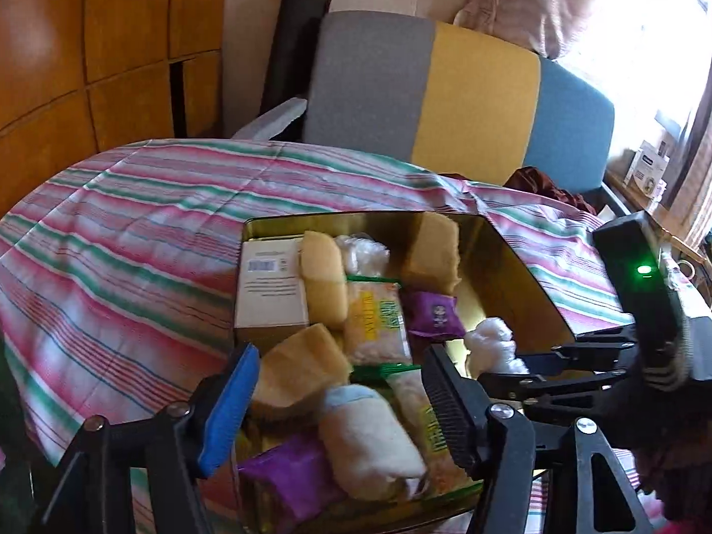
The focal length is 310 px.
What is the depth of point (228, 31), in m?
1.028
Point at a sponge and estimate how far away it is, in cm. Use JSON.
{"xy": [305, 364], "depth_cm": 17.6}
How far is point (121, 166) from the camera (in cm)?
48.6
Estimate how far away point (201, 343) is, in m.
0.246
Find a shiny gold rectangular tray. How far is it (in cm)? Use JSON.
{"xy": [498, 286], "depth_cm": 32.3}
